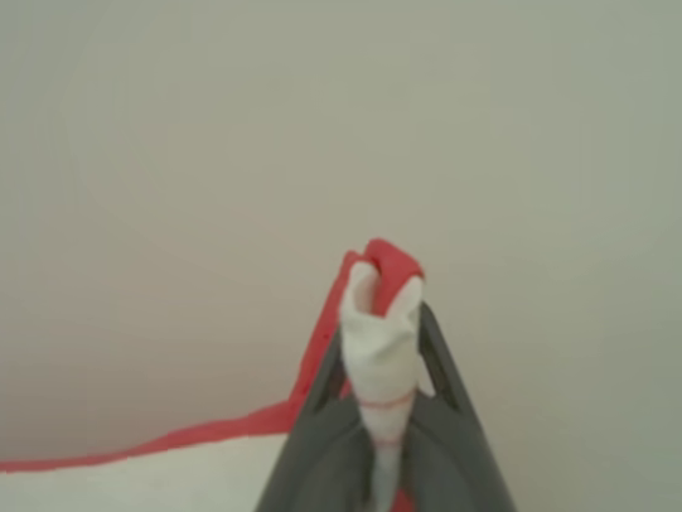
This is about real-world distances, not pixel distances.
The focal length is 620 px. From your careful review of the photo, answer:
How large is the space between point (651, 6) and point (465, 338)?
4.36 inches

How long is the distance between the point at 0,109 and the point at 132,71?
0.047m

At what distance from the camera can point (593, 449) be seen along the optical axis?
203 millimetres

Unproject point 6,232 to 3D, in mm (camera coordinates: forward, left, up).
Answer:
(222, 112, 7)

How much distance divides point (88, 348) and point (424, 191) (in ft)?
0.439

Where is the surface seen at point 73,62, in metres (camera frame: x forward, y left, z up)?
(0.199, 0.080, 0.058)

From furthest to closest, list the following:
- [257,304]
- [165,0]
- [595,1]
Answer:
[257,304] > [165,0] > [595,1]

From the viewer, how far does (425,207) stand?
19.0cm

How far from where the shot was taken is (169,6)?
0.189m

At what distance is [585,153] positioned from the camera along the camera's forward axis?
0.176 meters

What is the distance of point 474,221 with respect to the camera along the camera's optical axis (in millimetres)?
188

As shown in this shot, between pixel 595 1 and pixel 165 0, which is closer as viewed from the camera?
pixel 595 1

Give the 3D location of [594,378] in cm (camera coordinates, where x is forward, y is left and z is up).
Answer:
(19.6, -8.5, -4.1)

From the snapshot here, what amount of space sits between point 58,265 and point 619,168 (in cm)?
18.6

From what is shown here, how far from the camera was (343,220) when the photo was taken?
0.197m

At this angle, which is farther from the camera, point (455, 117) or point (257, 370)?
point (257, 370)

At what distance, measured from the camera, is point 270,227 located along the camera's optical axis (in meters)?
0.202

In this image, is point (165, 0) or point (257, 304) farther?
point (257, 304)

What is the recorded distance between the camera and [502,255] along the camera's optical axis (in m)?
0.190

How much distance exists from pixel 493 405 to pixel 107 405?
14.3 centimetres

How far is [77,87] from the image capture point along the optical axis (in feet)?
0.661

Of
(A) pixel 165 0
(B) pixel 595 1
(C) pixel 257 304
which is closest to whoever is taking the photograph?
(B) pixel 595 1

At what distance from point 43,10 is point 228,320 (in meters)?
0.108
